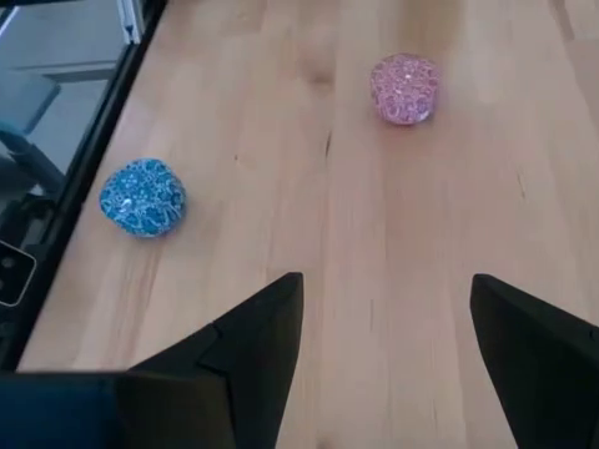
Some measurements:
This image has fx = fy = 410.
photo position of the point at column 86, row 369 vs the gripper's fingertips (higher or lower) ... lower
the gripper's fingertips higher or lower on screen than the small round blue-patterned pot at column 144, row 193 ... lower
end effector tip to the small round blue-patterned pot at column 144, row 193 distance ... 281 mm
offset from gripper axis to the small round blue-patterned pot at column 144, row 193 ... 179 mm to the left / 36 mm down
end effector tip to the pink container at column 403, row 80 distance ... 286 mm
